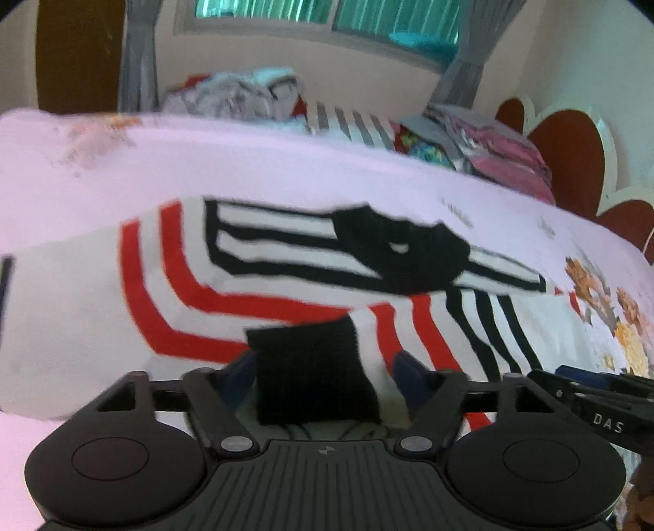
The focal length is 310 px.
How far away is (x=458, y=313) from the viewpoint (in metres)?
0.242

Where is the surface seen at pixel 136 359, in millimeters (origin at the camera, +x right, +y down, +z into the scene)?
(-119, 48, 159)

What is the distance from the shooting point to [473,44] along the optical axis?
1193 mm

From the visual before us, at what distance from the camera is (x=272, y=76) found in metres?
1.128

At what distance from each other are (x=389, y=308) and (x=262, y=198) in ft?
0.564

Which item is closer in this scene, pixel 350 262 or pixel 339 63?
pixel 350 262

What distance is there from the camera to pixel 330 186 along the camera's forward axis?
0.344 m

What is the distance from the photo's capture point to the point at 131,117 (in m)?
0.380

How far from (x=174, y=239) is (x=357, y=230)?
169 millimetres

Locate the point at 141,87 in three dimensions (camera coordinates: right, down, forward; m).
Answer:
(-1.053, -1.105, 1.209)

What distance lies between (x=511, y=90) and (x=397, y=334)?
81.99 inches

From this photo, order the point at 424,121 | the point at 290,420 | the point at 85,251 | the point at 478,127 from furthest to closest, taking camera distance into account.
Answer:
the point at 424,121 → the point at 478,127 → the point at 85,251 → the point at 290,420

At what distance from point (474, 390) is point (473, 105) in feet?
6.698

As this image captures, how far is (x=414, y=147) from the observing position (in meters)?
1.181

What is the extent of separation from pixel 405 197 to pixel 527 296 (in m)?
0.194

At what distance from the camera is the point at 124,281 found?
191 millimetres

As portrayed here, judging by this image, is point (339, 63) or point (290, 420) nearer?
point (290, 420)

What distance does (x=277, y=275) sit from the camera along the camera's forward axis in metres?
0.235

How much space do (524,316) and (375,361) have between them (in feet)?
0.623

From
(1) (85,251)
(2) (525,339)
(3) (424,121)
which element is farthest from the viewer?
(3) (424,121)

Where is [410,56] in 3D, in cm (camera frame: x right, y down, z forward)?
(48.2, -132.2, 136.9)

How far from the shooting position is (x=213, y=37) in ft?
3.916

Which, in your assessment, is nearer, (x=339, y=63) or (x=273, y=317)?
(x=273, y=317)
